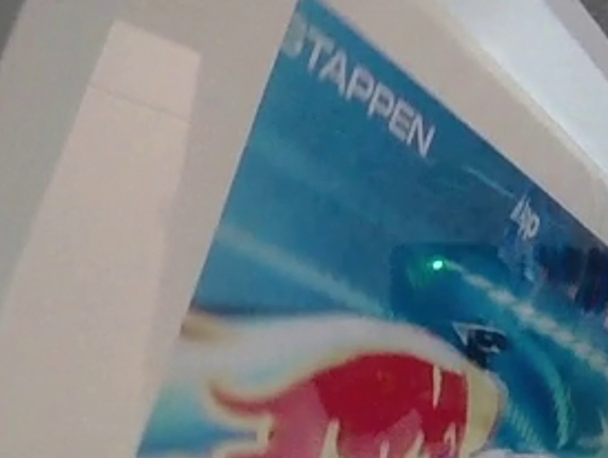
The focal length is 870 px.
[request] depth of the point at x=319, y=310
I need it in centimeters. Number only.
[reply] 22.3
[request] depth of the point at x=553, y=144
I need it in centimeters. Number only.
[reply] 30.7
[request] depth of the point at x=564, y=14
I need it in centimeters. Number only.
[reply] 27.4
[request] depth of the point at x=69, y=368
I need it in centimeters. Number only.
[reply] 17.0
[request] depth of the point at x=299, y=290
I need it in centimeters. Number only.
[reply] 21.6
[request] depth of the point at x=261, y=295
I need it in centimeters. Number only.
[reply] 20.7
